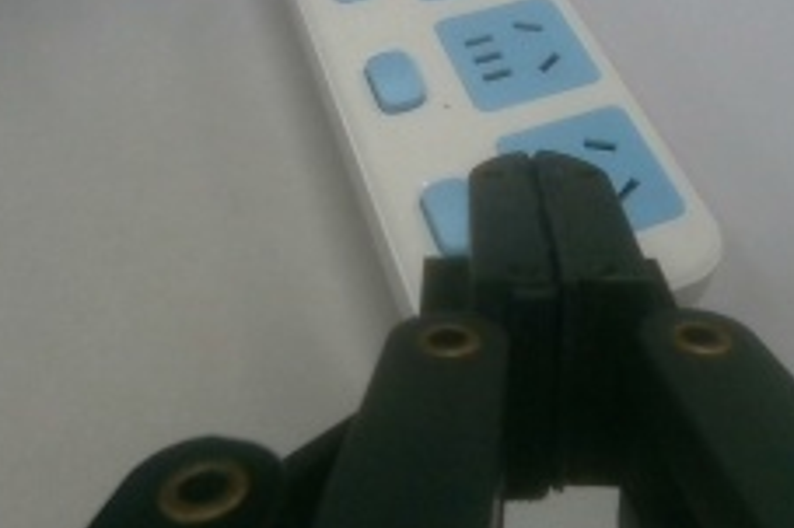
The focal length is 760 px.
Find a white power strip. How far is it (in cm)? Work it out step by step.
Location: (463, 68)
Endpoints: (345, 146), (604, 52)
Size in pixels = √((604 − 345)² + (146 − 52)²) = 276 px
Actual size ≈ 7.3 cm
Depth = focal length × actual size / size in pixels = 760 × 7.3 / 276 = 20.1 cm
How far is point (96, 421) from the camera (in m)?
0.17
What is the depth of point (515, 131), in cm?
18.4
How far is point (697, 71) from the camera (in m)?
0.24
